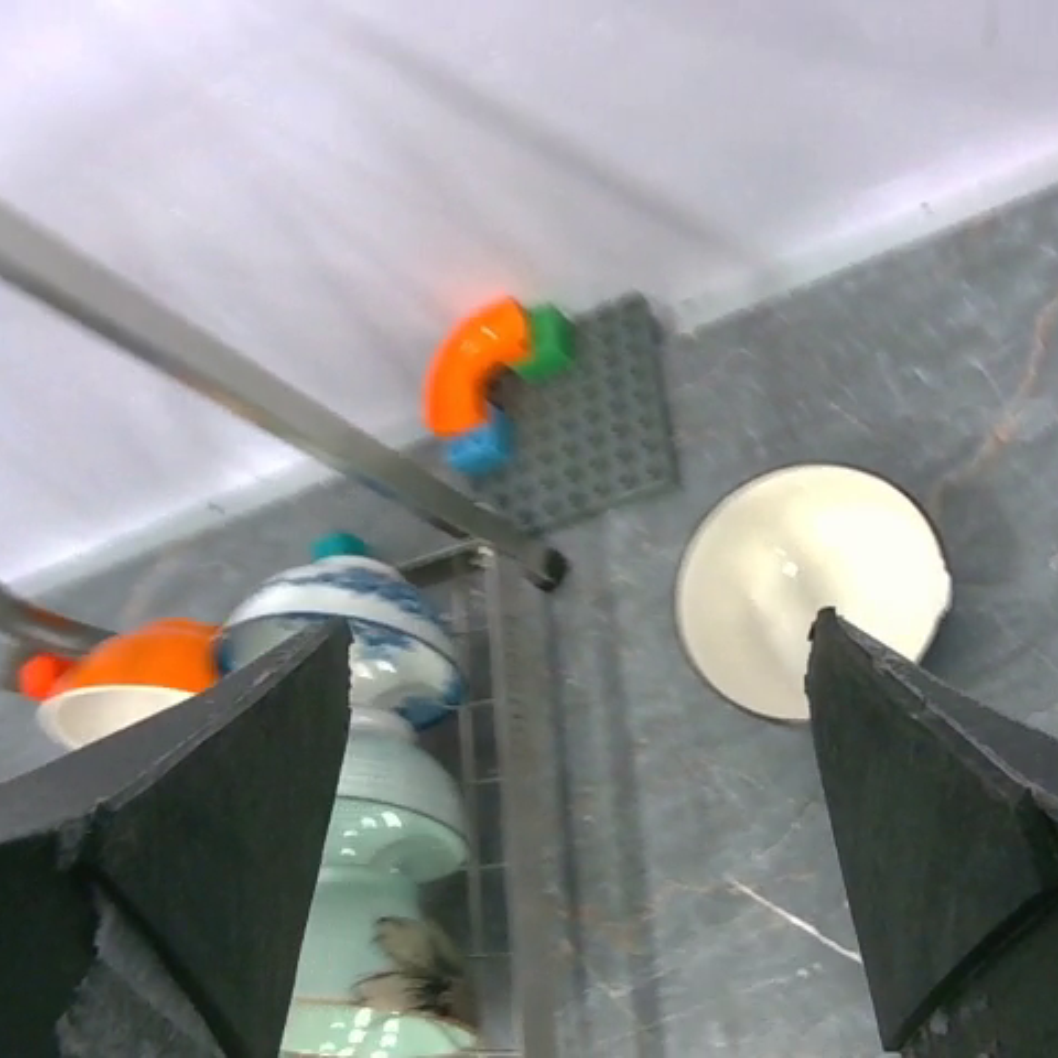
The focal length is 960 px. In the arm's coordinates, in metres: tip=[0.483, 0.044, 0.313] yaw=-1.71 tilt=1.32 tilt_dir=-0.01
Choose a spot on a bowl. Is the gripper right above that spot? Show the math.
Bowl: at (816, 541)
Spot straight below the gripper: (910, 825)
Offset right in the picture ~ -0.016 m
Offset up in the picture ~ 0.115 m
Picture right, in the arm's axes = (cos(yaw), sin(yaw)) = (cos(-1.71), sin(-1.71)) = (-0.139, -0.990)
Picture up, in the arm's axes = (-sin(yaw), cos(yaw)) = (0.990, -0.139)
Move = offset right * picture right + offset up * picture up = -0.016 * (-0.139, -0.990) + 0.115 * (0.990, -0.139) = (0.116, 0.000) m
New position = tip + move = (0.483, 0.044) + (0.116, 0.000) = (0.599, 0.044) m
Distance to move = sqrt(0.116**2 + 0.000**2) = 0.116 m
Lined up (within 0.02 m)? 0.116 >= 0.02, so no
